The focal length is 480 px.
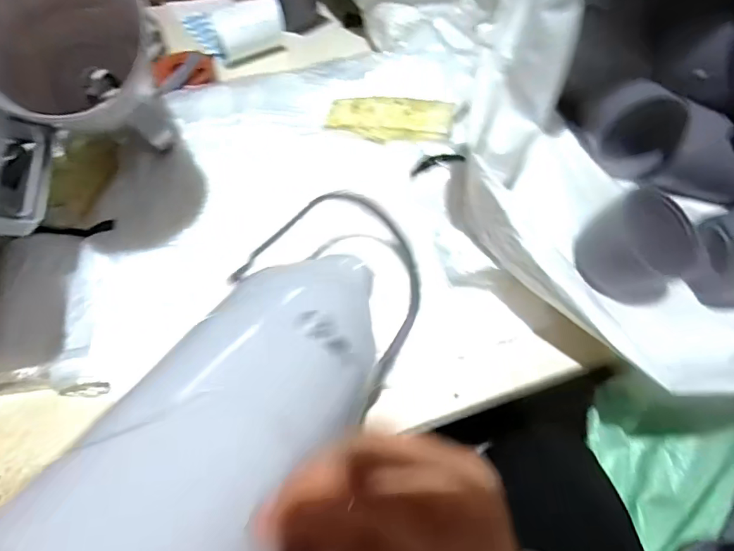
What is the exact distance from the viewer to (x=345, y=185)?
62.7cm

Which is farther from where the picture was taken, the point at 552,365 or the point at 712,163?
the point at 712,163

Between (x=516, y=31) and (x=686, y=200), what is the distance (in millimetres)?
322

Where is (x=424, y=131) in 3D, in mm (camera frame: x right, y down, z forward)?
(75, -186, 617)

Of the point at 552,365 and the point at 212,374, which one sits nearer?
the point at 212,374

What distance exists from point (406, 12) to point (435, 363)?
2.045 ft

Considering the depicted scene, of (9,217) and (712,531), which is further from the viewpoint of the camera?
(712,531)

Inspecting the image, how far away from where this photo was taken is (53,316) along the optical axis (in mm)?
585

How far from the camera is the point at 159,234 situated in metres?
0.583

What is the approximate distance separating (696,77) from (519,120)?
0.846 ft

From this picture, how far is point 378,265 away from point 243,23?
54.9cm

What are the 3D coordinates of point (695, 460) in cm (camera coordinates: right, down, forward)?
(39.6, 22.3, 57.5)

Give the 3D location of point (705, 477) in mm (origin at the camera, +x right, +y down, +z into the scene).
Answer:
(421, 252, 594)

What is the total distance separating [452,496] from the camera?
7.02 inches

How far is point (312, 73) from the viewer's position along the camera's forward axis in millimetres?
703

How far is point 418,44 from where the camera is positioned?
73.5 centimetres

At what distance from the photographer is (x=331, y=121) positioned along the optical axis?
0.656m

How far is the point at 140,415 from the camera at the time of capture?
0.266 meters

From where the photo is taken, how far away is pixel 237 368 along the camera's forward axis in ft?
0.952

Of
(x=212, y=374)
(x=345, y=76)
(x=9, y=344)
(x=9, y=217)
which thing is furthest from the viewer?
(x=345, y=76)

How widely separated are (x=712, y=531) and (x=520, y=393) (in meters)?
0.326

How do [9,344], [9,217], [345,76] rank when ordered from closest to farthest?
[9,217] → [9,344] → [345,76]

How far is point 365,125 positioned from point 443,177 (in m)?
0.131
